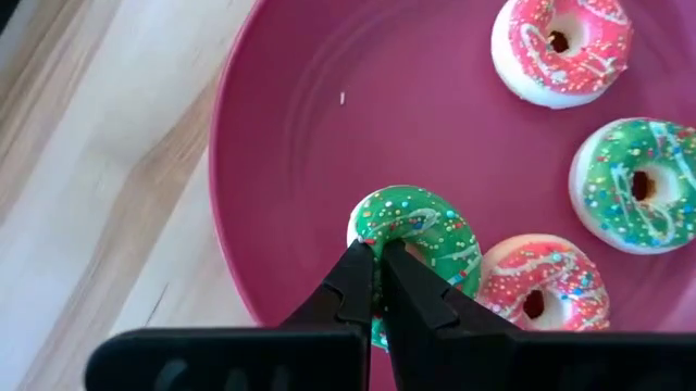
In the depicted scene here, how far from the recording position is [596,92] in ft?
0.409

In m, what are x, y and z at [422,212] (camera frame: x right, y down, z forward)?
(0.021, 0.004, 0.104)

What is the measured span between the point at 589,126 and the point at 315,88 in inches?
4.31

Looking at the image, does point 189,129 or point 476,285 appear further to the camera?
point 189,129

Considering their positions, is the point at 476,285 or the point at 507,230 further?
the point at 507,230

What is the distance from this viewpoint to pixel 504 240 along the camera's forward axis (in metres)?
0.130

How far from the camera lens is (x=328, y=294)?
0.070 meters

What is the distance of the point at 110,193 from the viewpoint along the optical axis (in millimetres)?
138

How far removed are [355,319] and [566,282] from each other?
0.094 meters

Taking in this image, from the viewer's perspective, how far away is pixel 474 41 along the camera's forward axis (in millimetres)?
140

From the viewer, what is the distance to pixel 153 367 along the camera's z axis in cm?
3.6

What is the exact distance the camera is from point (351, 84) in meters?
0.138

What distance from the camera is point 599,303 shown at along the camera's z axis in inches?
4.70

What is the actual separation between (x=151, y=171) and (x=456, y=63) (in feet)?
0.420

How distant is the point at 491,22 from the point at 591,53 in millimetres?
38

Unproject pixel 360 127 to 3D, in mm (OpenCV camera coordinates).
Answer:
(4, -28, 137)

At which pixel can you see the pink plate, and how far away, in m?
(282, 129), 0.130 m
